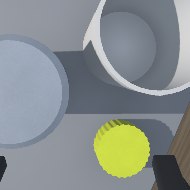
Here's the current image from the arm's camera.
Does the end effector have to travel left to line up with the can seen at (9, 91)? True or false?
true
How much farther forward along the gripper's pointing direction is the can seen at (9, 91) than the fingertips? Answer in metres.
0.035m
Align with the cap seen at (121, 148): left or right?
right
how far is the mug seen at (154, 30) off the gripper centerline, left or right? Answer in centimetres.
right by 7.0cm
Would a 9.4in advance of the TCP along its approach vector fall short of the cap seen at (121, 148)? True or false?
false
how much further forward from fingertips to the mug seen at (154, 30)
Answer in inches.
6.8in
